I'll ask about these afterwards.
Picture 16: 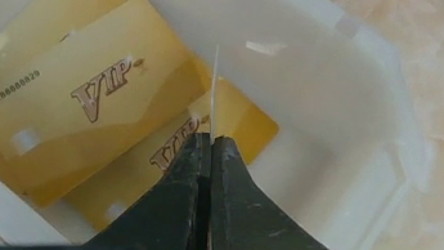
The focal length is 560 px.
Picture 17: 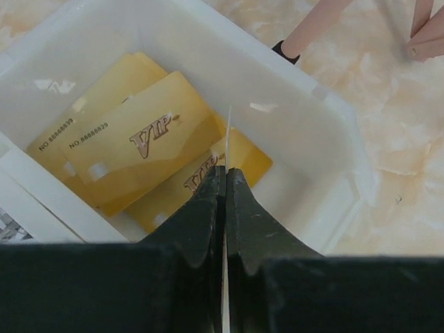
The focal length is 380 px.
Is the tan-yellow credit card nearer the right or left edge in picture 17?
Left
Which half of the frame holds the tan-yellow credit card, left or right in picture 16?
Left
